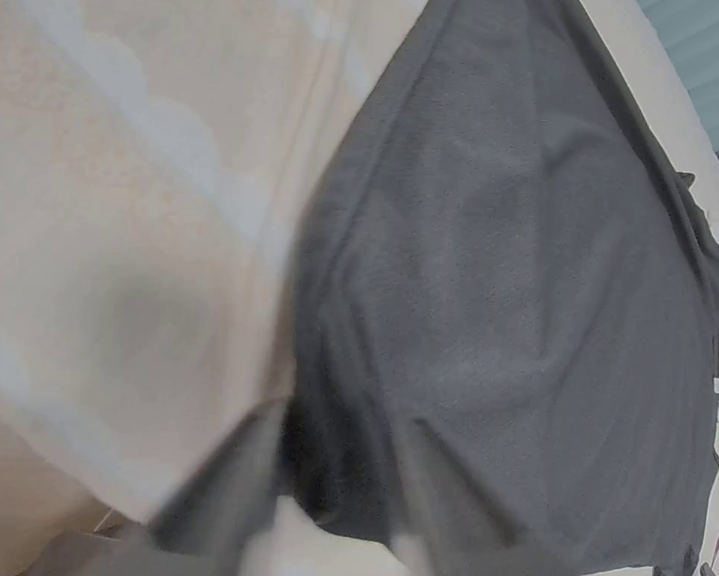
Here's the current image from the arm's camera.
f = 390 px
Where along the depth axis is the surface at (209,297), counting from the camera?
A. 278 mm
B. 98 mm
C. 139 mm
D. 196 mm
B. 98 mm
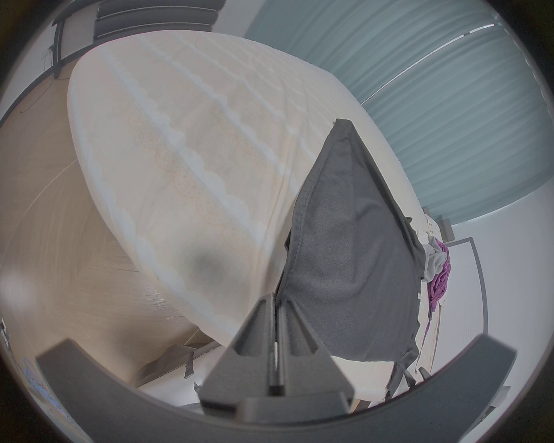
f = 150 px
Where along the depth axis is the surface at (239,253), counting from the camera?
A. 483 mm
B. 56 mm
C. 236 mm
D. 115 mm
D. 115 mm
